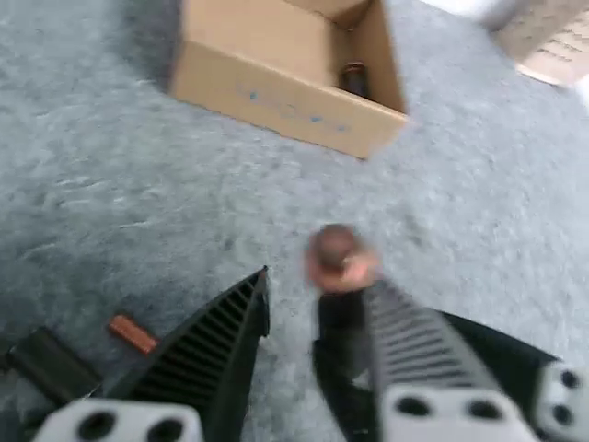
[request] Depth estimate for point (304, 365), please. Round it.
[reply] roughly 22 centimeters
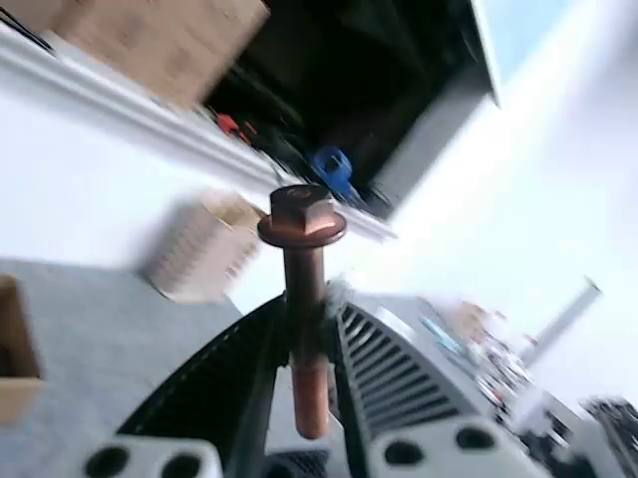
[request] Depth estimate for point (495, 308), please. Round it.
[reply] roughly 213 centimeters
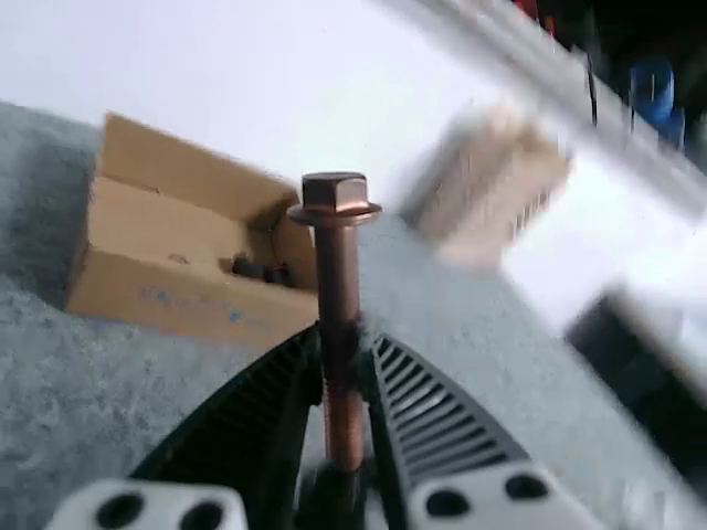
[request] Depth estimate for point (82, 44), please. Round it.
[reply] roughly 40 centimeters
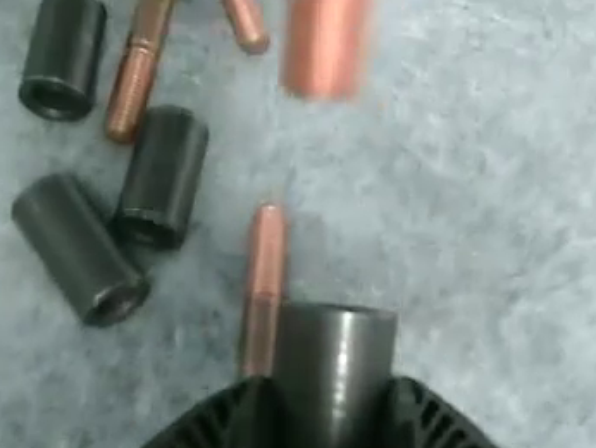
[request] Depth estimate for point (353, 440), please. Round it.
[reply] roughly 12 centimeters
